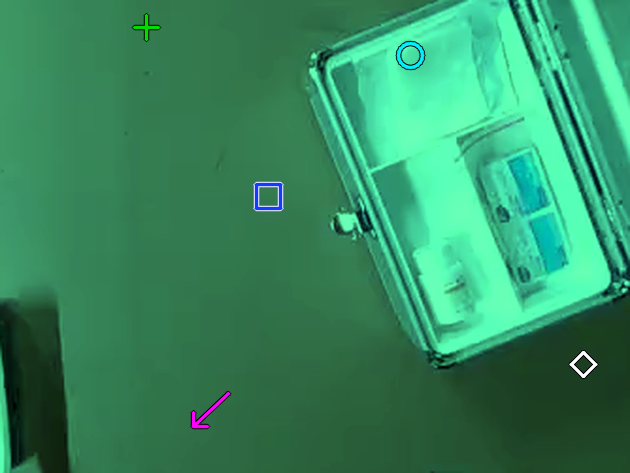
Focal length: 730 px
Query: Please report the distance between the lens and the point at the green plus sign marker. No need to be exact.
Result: 0.62 meters
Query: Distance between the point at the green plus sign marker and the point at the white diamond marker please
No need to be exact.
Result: 0.49 meters
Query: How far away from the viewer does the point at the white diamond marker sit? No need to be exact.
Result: 0.67 meters
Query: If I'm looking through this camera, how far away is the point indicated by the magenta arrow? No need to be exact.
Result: 0.66 meters
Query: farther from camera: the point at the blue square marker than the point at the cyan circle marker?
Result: Yep
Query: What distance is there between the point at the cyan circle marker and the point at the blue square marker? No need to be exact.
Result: 0.18 meters
